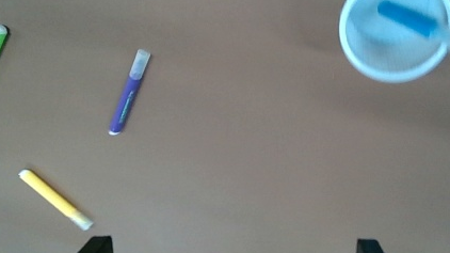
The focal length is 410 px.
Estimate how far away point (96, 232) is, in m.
0.656
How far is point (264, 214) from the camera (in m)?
0.567
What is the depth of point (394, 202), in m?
0.517
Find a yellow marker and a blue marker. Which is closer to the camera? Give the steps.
Yellow marker: at (27, 176), depth ≈ 62.5 cm
Blue marker: at (141, 60), depth ≈ 50.0 cm
Depths: 50.0 < 62.5
Answer: blue marker
